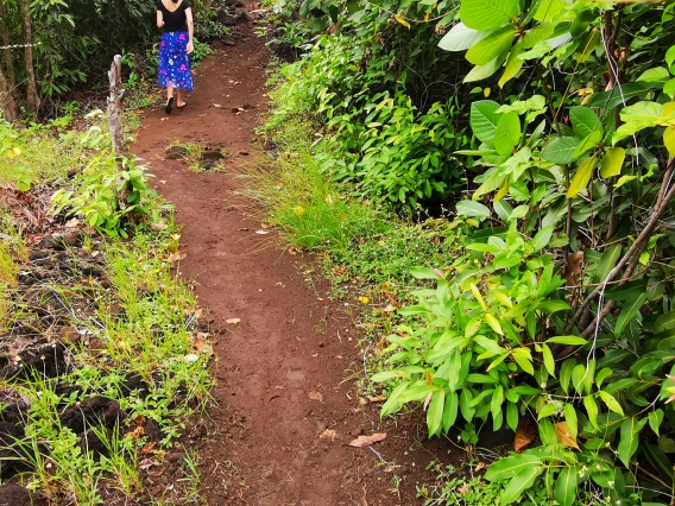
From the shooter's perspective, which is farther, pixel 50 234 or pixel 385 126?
pixel 385 126

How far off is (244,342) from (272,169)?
6.82 ft

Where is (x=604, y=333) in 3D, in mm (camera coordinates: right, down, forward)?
(829, 235, 1862)

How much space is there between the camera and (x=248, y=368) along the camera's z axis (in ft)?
9.02

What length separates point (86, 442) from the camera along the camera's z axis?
211 centimetres

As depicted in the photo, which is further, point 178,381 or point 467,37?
point 178,381

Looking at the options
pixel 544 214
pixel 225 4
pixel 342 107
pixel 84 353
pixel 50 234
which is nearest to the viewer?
pixel 544 214

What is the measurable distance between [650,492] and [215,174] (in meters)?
4.02

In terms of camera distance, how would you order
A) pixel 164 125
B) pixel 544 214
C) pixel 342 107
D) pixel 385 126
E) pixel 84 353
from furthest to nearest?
pixel 164 125 > pixel 342 107 > pixel 385 126 > pixel 84 353 > pixel 544 214

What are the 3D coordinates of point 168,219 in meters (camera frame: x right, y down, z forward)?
(-1.21, -0.26, 3.88)

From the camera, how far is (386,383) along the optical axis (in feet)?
8.55

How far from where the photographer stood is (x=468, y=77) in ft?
4.28

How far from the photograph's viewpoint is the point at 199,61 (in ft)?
32.7

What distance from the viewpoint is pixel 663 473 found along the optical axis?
1864 millimetres

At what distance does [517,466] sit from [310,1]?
11.4 feet

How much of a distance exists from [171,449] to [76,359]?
57cm

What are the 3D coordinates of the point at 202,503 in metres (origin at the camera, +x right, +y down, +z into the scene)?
(-0.49, 0.87, 2.08)

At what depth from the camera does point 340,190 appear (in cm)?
412

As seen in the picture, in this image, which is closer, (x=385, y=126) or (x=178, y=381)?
(x=178, y=381)

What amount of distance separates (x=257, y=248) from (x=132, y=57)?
282 inches

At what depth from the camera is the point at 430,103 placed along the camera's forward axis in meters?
4.30

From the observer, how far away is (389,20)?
3.93m

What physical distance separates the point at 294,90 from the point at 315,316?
3.58 meters
